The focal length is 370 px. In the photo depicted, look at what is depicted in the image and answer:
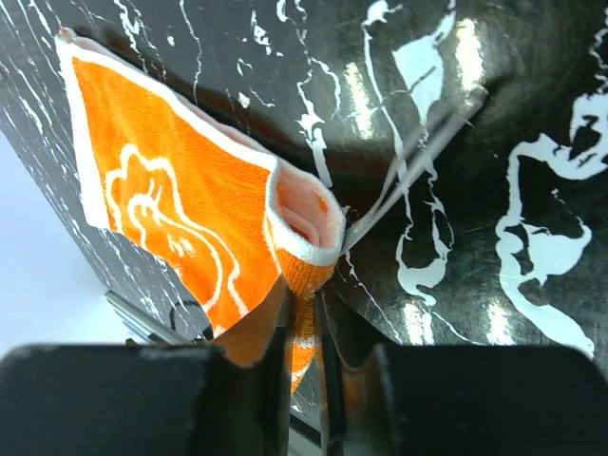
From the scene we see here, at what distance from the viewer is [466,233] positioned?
0.118m

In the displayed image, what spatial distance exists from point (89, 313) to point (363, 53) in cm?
78.8

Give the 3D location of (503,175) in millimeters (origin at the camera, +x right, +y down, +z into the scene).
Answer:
(53, -16, 101)

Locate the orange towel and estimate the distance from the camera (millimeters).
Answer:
(172, 181), 212 millimeters

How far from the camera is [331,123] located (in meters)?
0.132

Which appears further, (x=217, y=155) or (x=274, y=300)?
(x=217, y=155)

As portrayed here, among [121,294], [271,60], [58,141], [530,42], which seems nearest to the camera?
[530,42]

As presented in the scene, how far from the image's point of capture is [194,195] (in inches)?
7.89

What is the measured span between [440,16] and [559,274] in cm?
7.7

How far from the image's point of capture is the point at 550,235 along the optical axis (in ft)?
0.331

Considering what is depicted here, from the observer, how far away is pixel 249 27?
133 mm

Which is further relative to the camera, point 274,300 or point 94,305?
point 94,305

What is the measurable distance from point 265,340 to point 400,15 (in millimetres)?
89

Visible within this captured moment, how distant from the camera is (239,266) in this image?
20.6 centimetres

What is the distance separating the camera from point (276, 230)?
0.443 feet

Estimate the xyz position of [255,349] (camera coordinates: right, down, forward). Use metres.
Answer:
(-0.011, 0.024, 0.075)

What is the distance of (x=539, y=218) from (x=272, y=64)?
0.333ft

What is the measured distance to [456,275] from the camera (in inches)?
5.10
